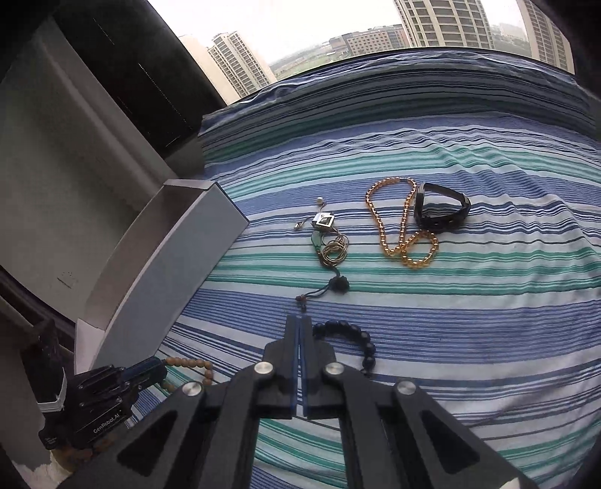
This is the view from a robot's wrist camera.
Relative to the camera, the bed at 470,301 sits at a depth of 0.174 m.
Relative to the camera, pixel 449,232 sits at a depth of 0.222 m.
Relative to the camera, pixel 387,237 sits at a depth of 0.259 m.
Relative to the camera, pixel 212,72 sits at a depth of 0.565 m.
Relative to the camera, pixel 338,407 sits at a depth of 0.065 m.
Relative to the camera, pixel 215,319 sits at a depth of 0.305 m.
